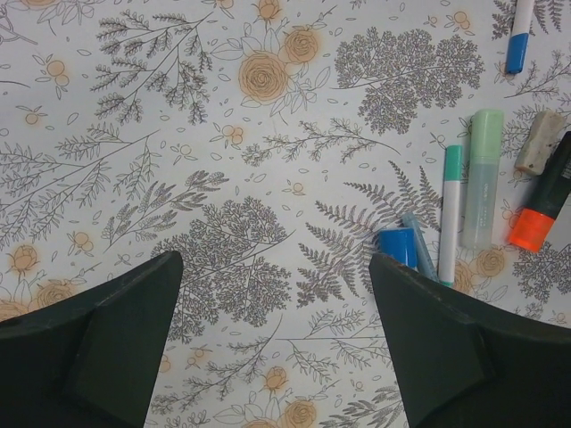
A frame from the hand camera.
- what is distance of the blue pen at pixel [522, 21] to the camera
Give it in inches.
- About 11.5 inches
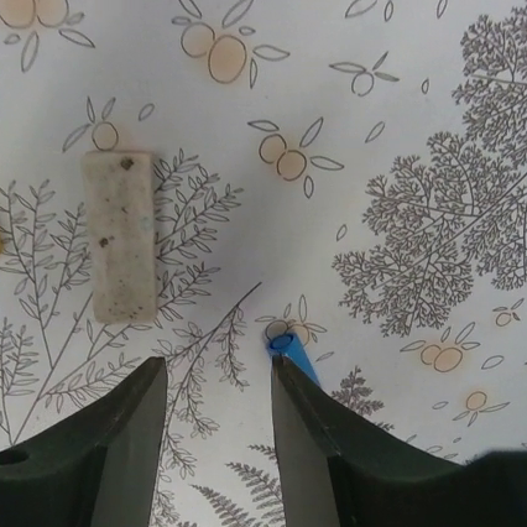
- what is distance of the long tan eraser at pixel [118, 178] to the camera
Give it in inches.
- About 5.6 inches
